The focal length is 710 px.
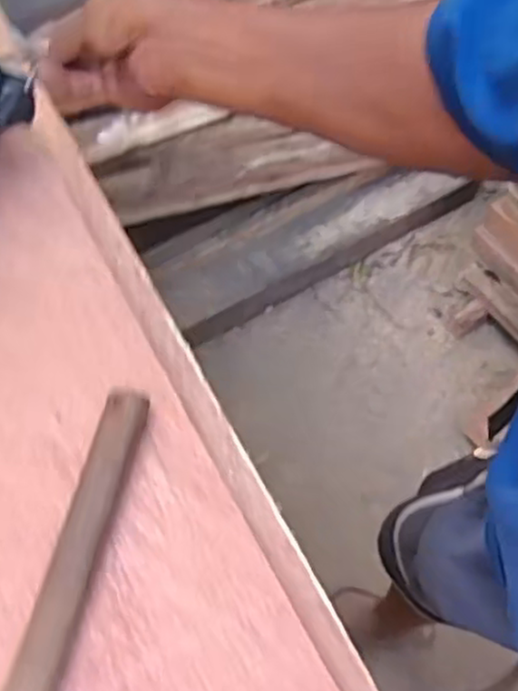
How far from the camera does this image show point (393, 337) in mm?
1519

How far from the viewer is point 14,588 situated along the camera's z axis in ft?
1.55

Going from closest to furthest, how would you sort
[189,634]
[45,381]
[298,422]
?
[189,634] → [45,381] → [298,422]

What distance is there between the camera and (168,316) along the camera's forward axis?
2.094 feet

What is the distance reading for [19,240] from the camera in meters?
0.62

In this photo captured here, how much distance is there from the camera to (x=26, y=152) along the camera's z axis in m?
0.66

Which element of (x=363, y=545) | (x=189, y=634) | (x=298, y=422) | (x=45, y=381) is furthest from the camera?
(x=298, y=422)

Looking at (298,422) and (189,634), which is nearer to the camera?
(189,634)

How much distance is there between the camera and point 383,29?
1.456 feet

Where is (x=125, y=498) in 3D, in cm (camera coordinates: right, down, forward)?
(-10.0, 11.5, 51.3)

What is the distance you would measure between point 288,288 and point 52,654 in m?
1.12

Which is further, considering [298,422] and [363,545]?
[298,422]

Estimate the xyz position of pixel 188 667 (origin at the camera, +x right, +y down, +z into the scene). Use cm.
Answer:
(-4.9, 22.1, 46.8)

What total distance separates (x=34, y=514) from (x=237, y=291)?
101.5 centimetres

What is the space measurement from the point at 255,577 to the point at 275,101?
0.33m

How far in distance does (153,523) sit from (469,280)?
111.7 cm

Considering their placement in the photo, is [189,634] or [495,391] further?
[495,391]

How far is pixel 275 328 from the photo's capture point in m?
1.50

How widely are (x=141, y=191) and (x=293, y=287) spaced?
0.38 metres

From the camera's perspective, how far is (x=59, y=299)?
599 millimetres

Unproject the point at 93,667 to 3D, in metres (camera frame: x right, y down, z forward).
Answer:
(-0.113, 0.221, 0.462)

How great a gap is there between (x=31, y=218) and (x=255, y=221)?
931mm

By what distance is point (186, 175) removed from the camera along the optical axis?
52.92 inches
